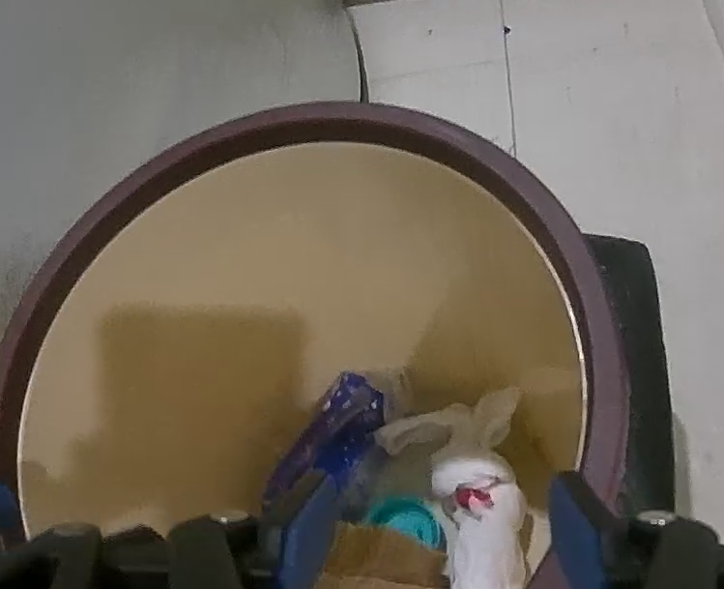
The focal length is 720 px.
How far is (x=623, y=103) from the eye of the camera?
879mm

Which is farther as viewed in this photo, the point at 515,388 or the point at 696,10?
the point at 696,10

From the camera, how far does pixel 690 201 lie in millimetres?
785

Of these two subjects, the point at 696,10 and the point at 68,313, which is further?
the point at 696,10

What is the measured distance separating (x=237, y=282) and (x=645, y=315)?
0.992ft

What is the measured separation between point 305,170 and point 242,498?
214 millimetres

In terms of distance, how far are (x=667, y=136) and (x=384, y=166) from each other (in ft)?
2.216

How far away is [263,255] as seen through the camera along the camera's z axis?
35.2 cm

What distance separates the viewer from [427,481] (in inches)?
17.85

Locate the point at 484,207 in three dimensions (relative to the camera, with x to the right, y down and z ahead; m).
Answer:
(0.046, -0.033, 0.270)

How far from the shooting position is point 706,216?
0.772 metres

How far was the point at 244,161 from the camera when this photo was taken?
0.994 ft

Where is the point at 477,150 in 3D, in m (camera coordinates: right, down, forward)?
(0.042, -0.052, 0.256)

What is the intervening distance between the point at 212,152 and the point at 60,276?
0.085m

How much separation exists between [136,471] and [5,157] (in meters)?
0.193

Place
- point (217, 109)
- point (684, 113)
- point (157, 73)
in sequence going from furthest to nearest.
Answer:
1. point (684, 113)
2. point (217, 109)
3. point (157, 73)

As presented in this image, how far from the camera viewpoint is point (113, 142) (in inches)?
18.65

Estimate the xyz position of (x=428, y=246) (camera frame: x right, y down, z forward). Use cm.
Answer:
(3.1, -2.3, 33.5)

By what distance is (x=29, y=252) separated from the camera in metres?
0.391

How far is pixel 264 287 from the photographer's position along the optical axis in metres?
0.369

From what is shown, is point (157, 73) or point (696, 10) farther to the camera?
point (696, 10)

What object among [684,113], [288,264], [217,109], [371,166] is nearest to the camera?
[371,166]

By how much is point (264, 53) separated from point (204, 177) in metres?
0.454
